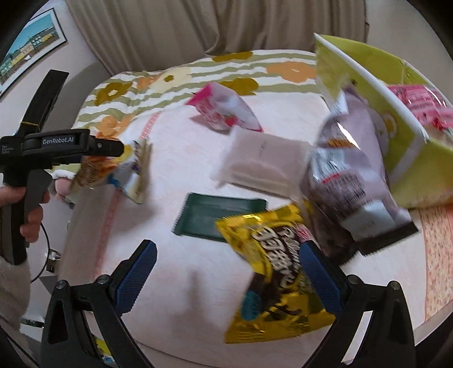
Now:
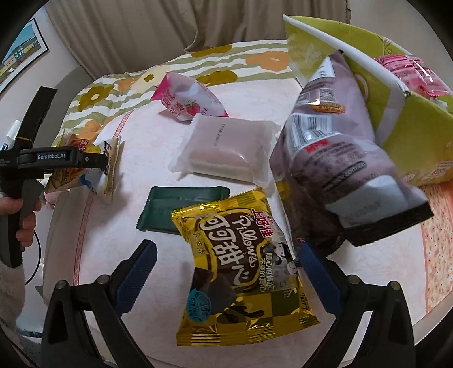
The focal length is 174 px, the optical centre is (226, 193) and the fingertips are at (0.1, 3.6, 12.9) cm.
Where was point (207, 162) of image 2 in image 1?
[250, 175]
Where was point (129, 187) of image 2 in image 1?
[162, 190]
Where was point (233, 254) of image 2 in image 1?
[283, 261]
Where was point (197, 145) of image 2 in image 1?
[240, 158]
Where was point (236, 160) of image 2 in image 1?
[277, 176]
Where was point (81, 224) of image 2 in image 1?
[104, 223]
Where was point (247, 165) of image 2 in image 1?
[287, 182]
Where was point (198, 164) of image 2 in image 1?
[240, 176]
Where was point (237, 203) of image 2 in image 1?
[275, 215]
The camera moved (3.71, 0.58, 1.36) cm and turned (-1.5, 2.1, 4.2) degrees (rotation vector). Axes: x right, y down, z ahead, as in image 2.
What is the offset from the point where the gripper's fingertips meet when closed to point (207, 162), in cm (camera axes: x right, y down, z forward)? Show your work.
In image 1: (250, 175)
Lens distortion: small
Corrected for the turn = (250, 175) rotated by (1.5, -2.1, -4.2) degrees = (242, 169)
Disparity in x = 242 - 207 = 35 px
Pixels from centre = 242 - 226 = 16 px
Depth = (focal length * move right - pixels from centre * move ahead) / disparity = (174 * 3.71 - 16 * 1.36) / 35 = (645.54 - 21.76) / 35 = 623.78 / 35 = 17.8 cm
Right of the camera = (x - centre x) * depth / focal length = (207 - 226) * 17.8 / 174 = -1.9 cm
Down from the camera = (y - centre y) * depth / focal length = (162 - 193) * 17.8 / 174 = -3.2 cm
From the fingertips = (right, down, depth) - fingertips = (-1.9, -3.2, 17.8) - (0.1, 3.6, 12.9) = (-2.0, -6.8, 4.9) cm
Between the fingers? no
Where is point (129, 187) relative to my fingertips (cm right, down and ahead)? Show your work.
In image 1: (162, 190)
Lens distortion: too large to triangulate
Depth ~ 21.3 cm
Right of the camera ~ -13.3 cm
Down from the camera ~ -0.9 cm
From the fingertips = (right, down, depth) - fingertips = (-13.3, -0.9, 21.3) - (0.1, 3.6, 12.9) = (-13.4, -4.5, 8.4) cm
Between the fingers? no
